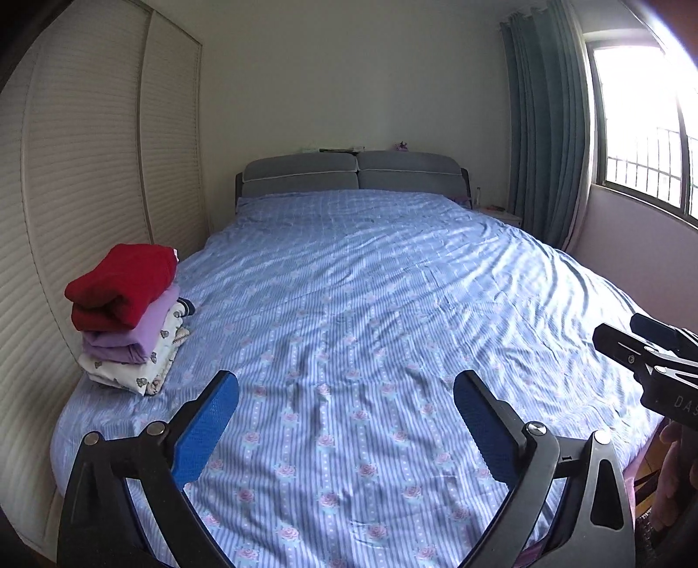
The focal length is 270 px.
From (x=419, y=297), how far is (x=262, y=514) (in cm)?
54.5

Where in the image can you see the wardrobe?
(87, 153)

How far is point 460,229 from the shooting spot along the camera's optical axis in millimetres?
1220

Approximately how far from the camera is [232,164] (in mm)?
2027

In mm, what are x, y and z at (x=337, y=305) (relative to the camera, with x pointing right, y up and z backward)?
(-18, -19, -600)

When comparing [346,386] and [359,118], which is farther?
[359,118]

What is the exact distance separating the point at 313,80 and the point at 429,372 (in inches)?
95.54

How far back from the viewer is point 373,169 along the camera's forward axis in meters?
1.93

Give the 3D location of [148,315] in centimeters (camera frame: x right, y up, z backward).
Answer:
(-35.5, -3.4, -38.8)

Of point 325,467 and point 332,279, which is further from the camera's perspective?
point 332,279

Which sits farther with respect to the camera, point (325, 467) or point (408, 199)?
point (408, 199)

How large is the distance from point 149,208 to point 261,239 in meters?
0.96

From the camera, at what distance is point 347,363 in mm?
456

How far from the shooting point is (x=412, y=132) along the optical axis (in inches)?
79.24

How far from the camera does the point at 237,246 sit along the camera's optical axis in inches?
41.16

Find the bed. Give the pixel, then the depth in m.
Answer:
[370, 284], 0.679 m

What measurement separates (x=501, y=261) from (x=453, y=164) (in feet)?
5.13

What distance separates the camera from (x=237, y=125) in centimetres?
187.2

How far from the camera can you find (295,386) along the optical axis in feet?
1.34
